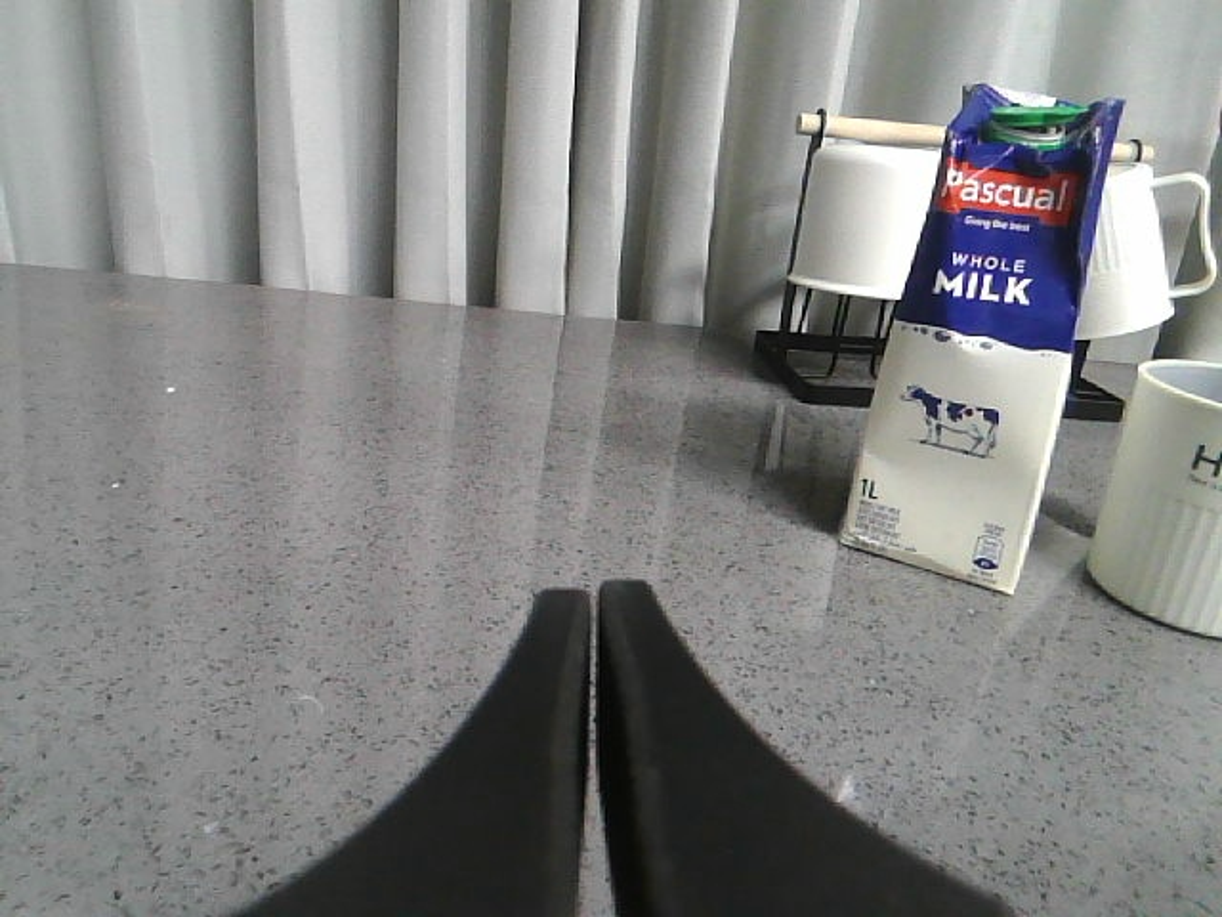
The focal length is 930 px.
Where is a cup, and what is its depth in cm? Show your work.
Position in the image: (1156, 549)
Edge pixels: (1155, 362), (1155, 616)
Apparent size = 616 - 362 = 254 px
True size ~ 10.9 cm
Depth = focal length * true size / apparent size = 930 * 10.9 / 254 = 39.9 cm
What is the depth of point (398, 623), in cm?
33.2
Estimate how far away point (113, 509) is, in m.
0.393
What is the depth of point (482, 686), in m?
0.304
